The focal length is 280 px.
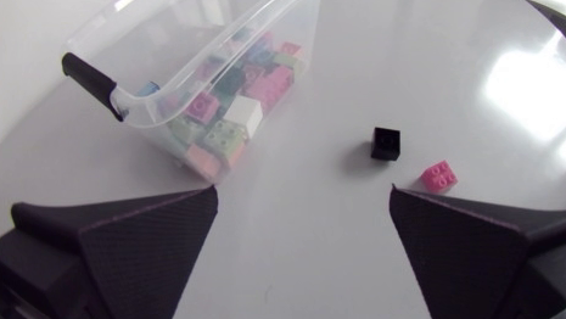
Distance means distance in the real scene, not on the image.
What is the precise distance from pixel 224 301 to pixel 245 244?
0.066m

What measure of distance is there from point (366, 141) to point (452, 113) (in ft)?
0.466

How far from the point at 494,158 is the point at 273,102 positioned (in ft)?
1.028

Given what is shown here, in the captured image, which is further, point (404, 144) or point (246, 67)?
point (404, 144)

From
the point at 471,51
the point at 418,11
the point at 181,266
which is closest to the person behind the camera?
the point at 181,266

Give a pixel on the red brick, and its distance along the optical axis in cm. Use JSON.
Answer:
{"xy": [438, 178], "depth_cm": 27.4}

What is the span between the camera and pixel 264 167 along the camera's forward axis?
32.0 centimetres

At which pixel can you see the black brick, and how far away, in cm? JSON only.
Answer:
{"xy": [387, 144], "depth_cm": 29.8}

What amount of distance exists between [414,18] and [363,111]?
0.907ft

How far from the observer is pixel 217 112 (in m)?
0.234

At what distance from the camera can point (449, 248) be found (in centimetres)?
6.4

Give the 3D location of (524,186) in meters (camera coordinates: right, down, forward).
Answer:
(0.324, 0.051, 0.269)

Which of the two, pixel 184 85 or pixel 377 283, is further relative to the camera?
pixel 377 283

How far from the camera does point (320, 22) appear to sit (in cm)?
44.6

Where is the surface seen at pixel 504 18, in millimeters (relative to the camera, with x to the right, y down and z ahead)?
(553, -332, 454)

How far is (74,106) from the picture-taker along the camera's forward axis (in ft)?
1.314

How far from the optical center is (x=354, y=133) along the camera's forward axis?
333 mm

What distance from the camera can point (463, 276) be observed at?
56 millimetres

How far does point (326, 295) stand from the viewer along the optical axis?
249 millimetres
